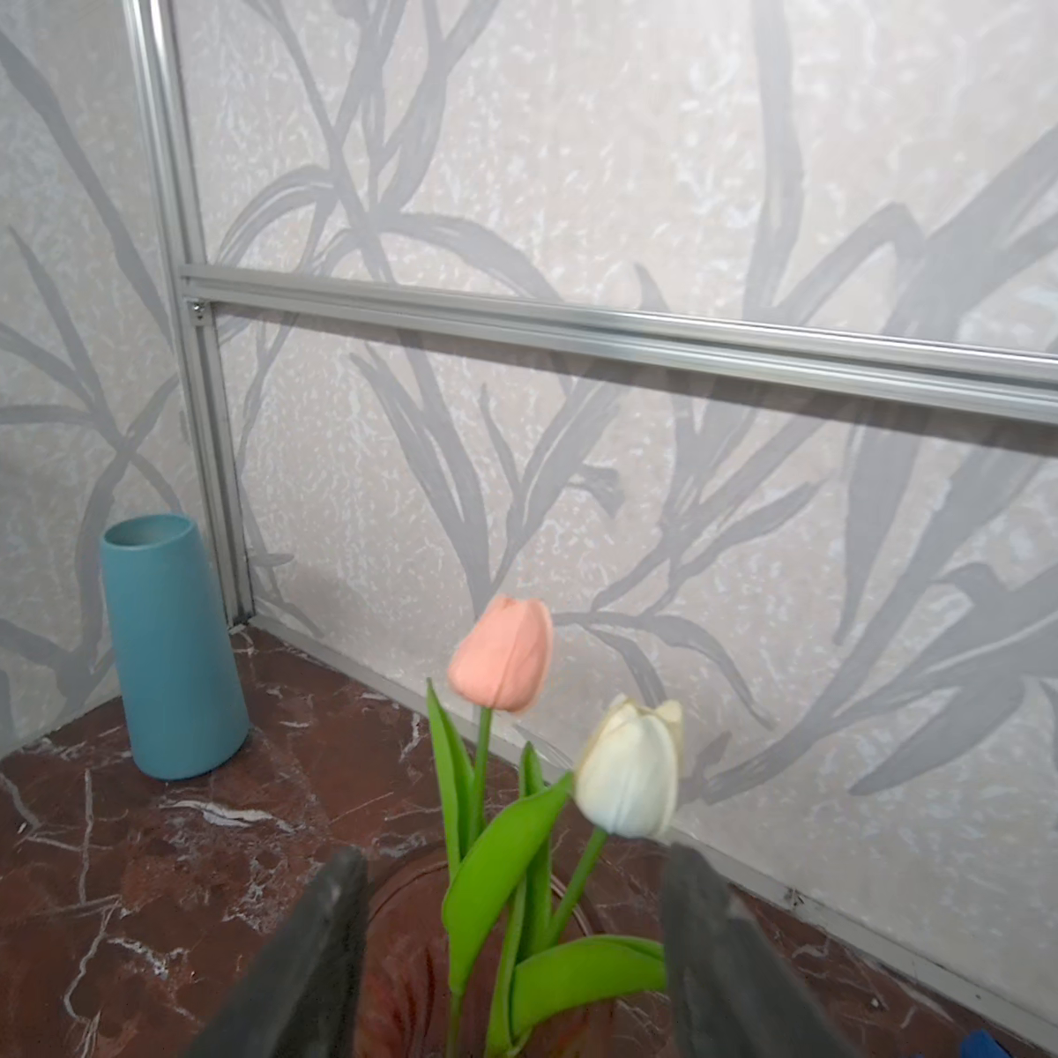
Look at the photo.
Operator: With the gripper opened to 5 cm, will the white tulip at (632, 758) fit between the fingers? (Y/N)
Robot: Y
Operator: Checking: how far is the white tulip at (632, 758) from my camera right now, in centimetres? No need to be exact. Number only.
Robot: 19
